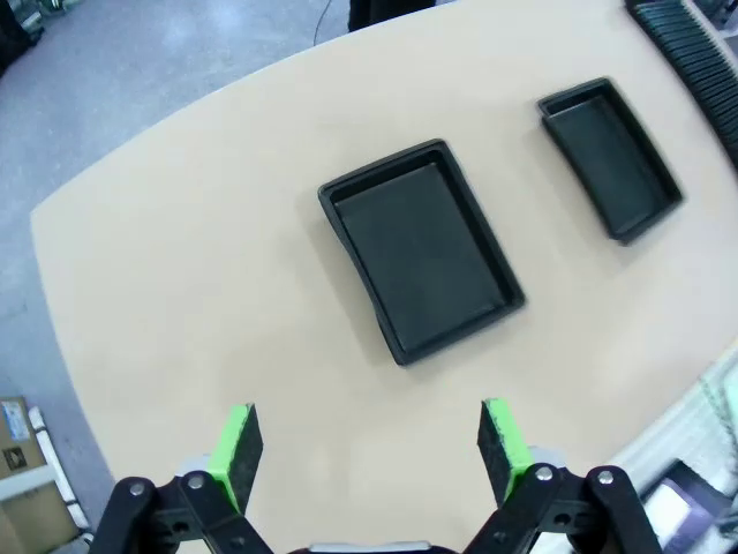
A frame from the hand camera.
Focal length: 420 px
Prompt: Judging by depth only, is the point at [639, 40] nearer to the viewer than the point at [614, 440]? Write 1 for yes and 0 for no.
Response: 0

Prompt: From where this photo was taken, how far away is the point at [620, 425]? [cm]
Response: 39.4

Prompt: What's the distance to the point at [554, 226] from the camera position? [cm]
Response: 42.1

Prompt: Between the point at [614, 440] and the point at [157, 359], how far is it? [cm]
Response: 50.6

Prompt: Estimate the true distance between the point at [573, 291] and the point at [554, 226]. [cm]
Response: 7.3

Prompt: So how far away from us is the point at [385, 186] in this picture? [cm]
Response: 41.8

